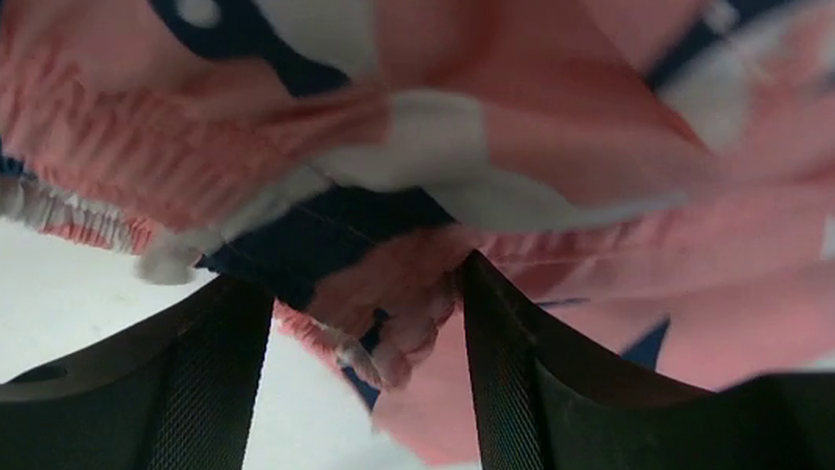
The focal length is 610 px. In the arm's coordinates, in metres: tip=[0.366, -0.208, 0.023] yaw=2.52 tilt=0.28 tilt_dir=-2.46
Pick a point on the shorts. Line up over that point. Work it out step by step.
Shorts: pixel (390, 334)
Going straight down, the gripper lands at: (370, 257)
Gap right in the image ≈ 0.005 m
Gap up in the image ≈ -0.010 m
Image right, in the arm's axes = (cos(yaw), sin(yaw)) = (cos(2.52), sin(2.52)) = (-0.813, 0.582)
Image up, in the arm's axes = (-sin(yaw), cos(yaw)) = (-0.582, -0.813)
Move = gap right * image right + gap up * image up = 0.005 * (-0.813, 0.582) + (-0.010) * (-0.582, -0.813) = (0.002, 0.011) m
Goal = tip + move = (0.366, -0.208) + (0.002, 0.011) = (0.368, -0.197) m
Length of the move = sqrt(0.002^2 + 0.011^2) = 0.011 m
Lined up before the move (within 0.02 m)? 0.011 < 0.02, so yes
